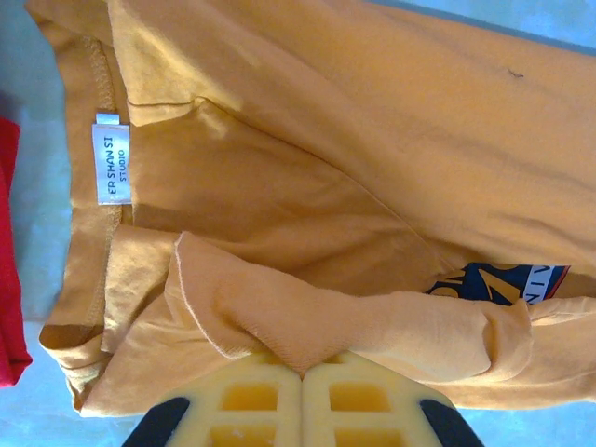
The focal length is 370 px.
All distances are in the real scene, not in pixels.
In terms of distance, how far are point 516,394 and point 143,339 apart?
256mm

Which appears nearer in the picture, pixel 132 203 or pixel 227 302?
pixel 227 302

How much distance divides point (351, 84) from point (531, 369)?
0.228m

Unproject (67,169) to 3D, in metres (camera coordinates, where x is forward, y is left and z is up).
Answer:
(0.184, 0.117, 0.027)

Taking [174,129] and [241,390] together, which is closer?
[241,390]

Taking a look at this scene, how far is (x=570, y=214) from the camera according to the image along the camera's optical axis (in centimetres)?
24.4

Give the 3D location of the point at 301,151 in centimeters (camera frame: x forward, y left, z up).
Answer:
(20.1, -0.2, 3.9)

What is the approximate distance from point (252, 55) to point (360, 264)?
5.10 inches

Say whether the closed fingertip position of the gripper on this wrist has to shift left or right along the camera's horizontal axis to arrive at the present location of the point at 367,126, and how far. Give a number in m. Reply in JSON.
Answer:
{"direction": "right", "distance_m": 0.038}

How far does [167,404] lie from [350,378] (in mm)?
34

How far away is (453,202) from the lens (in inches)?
8.91

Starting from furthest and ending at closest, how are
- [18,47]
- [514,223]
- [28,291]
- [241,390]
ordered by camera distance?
[514,223] → [28,291] → [18,47] → [241,390]

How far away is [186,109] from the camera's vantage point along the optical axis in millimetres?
183

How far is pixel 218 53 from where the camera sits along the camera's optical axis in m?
0.177

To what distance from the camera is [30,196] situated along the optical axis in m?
0.185

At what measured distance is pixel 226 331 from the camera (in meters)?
0.088

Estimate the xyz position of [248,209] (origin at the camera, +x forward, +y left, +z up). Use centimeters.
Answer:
(20.1, 2.7, 0.7)

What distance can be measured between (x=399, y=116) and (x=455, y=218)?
75mm

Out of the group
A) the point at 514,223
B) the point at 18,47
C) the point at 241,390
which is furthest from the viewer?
the point at 514,223

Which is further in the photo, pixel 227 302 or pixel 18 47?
pixel 18 47

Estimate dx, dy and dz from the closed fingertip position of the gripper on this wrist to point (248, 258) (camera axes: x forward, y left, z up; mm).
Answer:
(103, 28, 11)

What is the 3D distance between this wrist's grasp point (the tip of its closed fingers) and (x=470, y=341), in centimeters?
10.0

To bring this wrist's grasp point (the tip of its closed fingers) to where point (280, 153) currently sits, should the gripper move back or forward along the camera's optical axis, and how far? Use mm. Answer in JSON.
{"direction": "forward", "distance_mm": 104}

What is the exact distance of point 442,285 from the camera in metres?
0.239

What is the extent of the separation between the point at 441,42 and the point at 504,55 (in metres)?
0.040

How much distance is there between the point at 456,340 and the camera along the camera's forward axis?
5.90 inches

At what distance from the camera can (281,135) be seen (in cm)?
19.5
